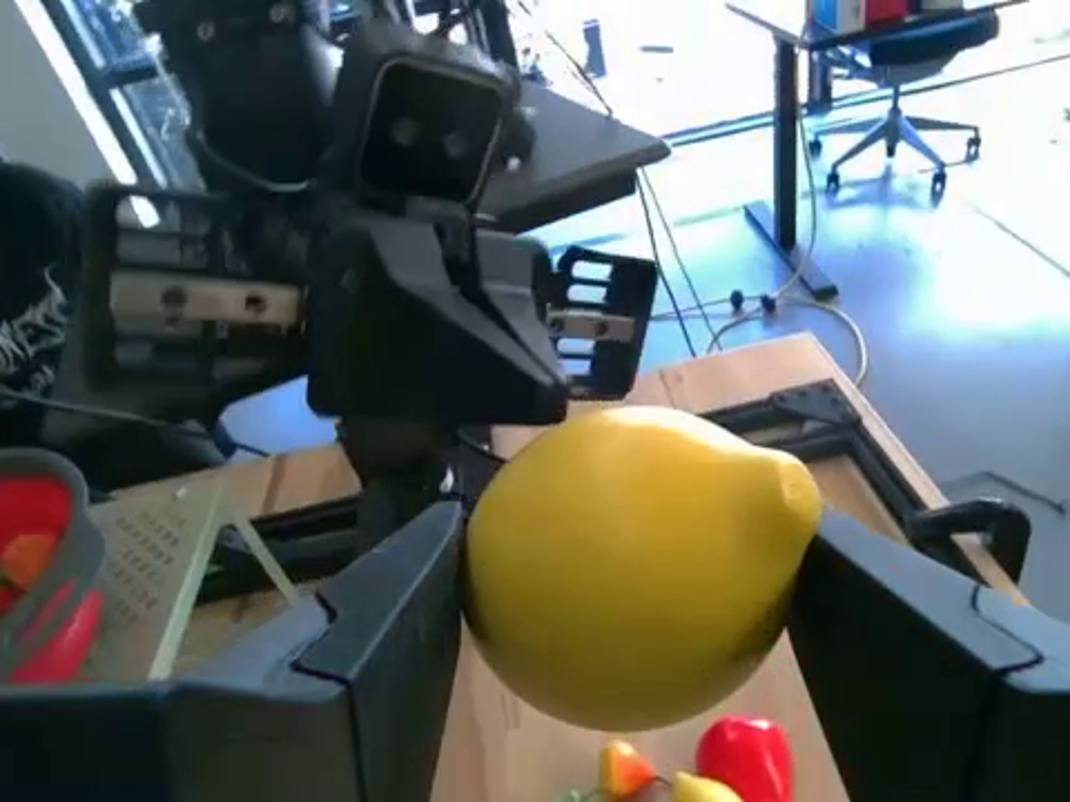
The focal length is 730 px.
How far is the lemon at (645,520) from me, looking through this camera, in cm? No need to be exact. 8 centimetres from the camera.
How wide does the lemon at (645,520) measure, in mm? It's about 40 millimetres across.
